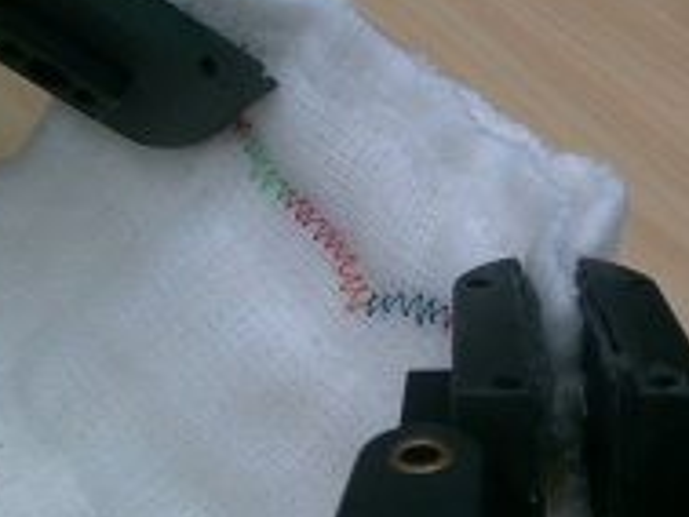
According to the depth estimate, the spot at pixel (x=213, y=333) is 11.3 centimeters from the camera.
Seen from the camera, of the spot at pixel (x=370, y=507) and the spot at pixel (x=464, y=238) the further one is the spot at pixel (x=464, y=238).
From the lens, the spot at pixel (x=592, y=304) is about 8.5 centimeters away.
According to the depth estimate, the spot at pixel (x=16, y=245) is 13.0 centimeters from the camera.
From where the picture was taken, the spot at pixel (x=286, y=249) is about 11.1 centimeters away.
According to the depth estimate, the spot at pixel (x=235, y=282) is 11.3 centimeters from the camera.
